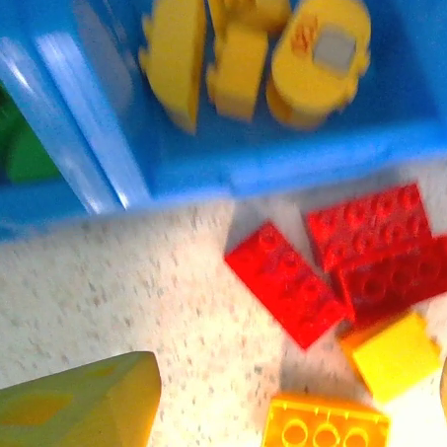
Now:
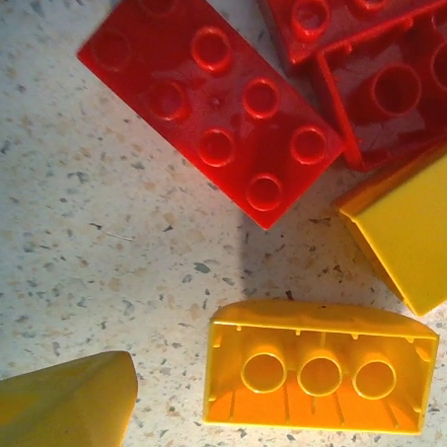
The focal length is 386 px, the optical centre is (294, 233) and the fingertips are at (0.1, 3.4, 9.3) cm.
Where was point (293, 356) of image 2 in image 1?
[311, 427]
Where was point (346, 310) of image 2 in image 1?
[340, 401]
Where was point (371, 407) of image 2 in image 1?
out of view
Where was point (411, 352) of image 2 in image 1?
[376, 429]
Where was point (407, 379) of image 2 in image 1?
[372, 445]
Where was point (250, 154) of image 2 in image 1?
[300, 313]
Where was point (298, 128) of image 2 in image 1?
[326, 303]
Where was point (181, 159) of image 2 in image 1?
[256, 308]
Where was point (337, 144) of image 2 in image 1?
[344, 311]
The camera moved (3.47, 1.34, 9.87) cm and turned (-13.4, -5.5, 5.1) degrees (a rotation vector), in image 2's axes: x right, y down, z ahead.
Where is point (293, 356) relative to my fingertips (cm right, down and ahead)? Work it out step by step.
Same point in image 1: (311, 427)
Lens distortion: small
Corrected for the turn = (311, 427) rotated by (13.4, 5.5, -5.1) degrees = (358, 322)
Disparity in x = 358 − 293 = 65 px
Pixels from centre = 358 − 294 = 64 px
Depth = (focal length × move right − pixels from centre × move ahead) / disparity = (386 × 3.47 − 64 × 9.87) / 65 = (1339.42 − 631.68) / 65 = 707.74 / 65 = 10.9 cm
Right of the camera = (x − centre x) × depth / focal length = (293 − 294) × 10.9 / 386 = 0.0 cm
Down from the camera = (y − centre y) × depth / focal length = (356 − 233) × 10.9 / 386 = 3.5 cm
Offset = (right, down, depth) − fingertips = (0.0, 3.5, 10.9) − (0.1, 3.4, 9.3) = (-0.1, 0.1, 1.6) cm
Would the fingertips close on that exact spot? maybe
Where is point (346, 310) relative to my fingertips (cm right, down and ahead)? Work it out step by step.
Same point in image 1: (340, 401)
Lens distortion: small
Corrected for the turn = (340, 401) rotated by (13.4, 5.5, -5.1) degrees = (384, 298)
Disparity in x = 384 − 346 = 38 px
Pixels from centre = 384 − 294 = 90 px
Depth = (focal length × move right − pixels from centre × move ahead) / disparity = (386 × 3.47 − 90 × 9.87) / 38 = (1339.42 − 888.3) / 38 = 451.12 / 38 = 11.9 cm
Right of the camera = (x − centre x) × depth / focal length = (346 − 294) × 11.9 / 386 = 1.6 cm
Down from the camera = (y − centre y) × depth / focal length = (310 − 233) × 11.9 / 386 = 2.4 cm
Offset = (right, down, depth) − fingertips = (1.6, 2.4, 11.9) − (0.1, 3.4, 9.3) = (1.5, -1.0, 2.6) cm
Would the fingertips close on that exact spot? no
